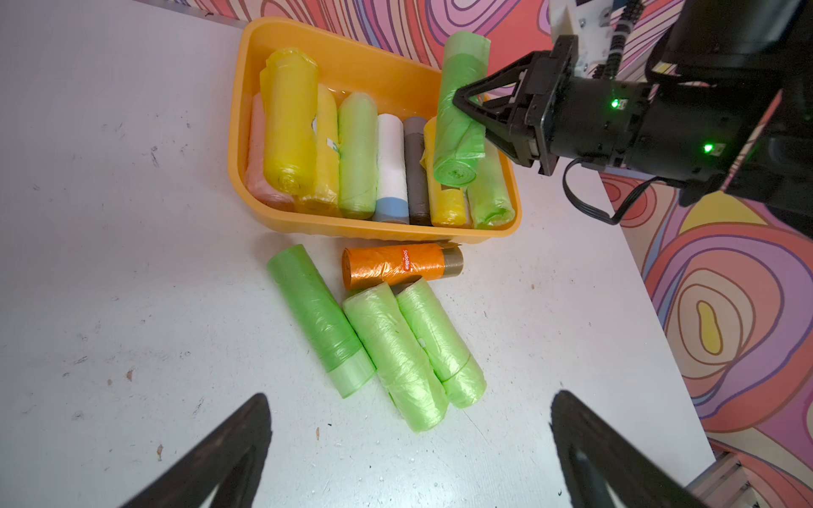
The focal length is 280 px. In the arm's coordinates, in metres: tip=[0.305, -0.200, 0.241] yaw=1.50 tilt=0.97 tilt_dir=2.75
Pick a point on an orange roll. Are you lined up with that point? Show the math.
Orange roll: pixel (395, 266)
Where the gripper would land, going straight down: (310, 396)
Error right in the picture ~ 0.069 m
Error up in the picture ~ 0.124 m
Picture right, in the arm's axes = (cos(yaw), sin(yaw)) = (cos(1.50), sin(1.50)) = (0.071, 0.997)
Picture up, in the arm's axes = (-sin(yaw), cos(yaw)) = (-0.997, 0.071)
Move = error right * picture right + error up * picture up = 0.069 * (0.071, 0.997) + 0.124 * (-0.997, 0.071) = (-0.119, 0.078) m
Target = tip + move = (0.305, -0.200) + (-0.119, 0.078) = (0.186, -0.122) m
Distance to move = sqrt((-0.119)**2 + 0.078**2) = 0.142 m
Lined up (within 0.02 m)? 0.142 >= 0.02, so no
